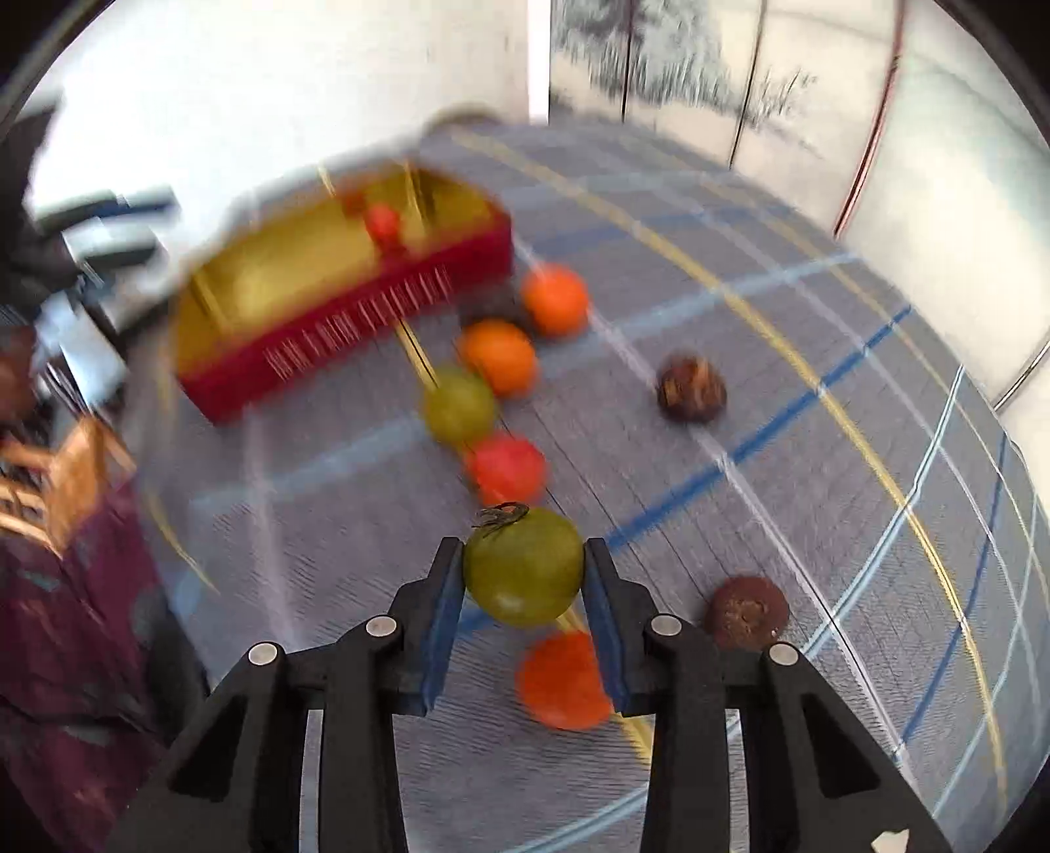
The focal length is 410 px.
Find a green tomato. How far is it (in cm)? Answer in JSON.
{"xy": [525, 568], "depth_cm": 10.7}
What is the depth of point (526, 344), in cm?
19.6
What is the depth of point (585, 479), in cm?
18.8
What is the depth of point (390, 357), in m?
0.231
